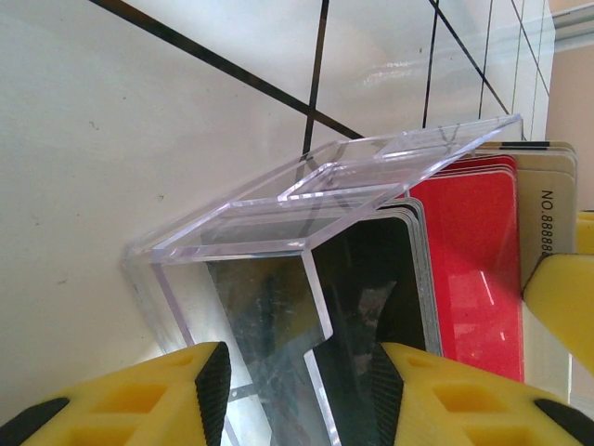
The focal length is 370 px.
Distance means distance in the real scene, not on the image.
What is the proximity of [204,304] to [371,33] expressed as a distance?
14.1 cm

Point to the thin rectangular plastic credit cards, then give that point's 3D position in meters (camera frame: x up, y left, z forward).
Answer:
[468, 269], at (-0.013, -0.051, 0.107)

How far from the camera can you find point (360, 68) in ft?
0.533

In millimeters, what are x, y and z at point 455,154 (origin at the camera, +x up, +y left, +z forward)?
(20, -45, 102)

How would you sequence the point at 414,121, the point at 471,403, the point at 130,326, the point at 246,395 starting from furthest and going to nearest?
the point at 414,121 > the point at 246,395 > the point at 130,326 > the point at 471,403

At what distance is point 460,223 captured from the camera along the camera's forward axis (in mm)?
104

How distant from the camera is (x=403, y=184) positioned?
0.091 meters

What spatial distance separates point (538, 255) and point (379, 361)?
56 millimetres

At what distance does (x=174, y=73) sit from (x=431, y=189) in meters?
0.077

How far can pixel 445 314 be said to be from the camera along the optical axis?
11.3cm

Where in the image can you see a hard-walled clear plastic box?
(278,232)

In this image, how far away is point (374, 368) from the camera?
91 mm

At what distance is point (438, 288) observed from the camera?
0.110 m

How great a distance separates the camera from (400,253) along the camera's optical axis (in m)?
0.083

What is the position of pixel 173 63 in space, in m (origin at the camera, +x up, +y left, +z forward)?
(0.043, 0.033, 0.097)

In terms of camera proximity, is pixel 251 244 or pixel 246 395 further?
pixel 246 395

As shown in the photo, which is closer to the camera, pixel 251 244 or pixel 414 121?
pixel 251 244

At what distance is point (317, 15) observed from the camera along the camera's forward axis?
140 millimetres

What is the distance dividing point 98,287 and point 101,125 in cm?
3.8
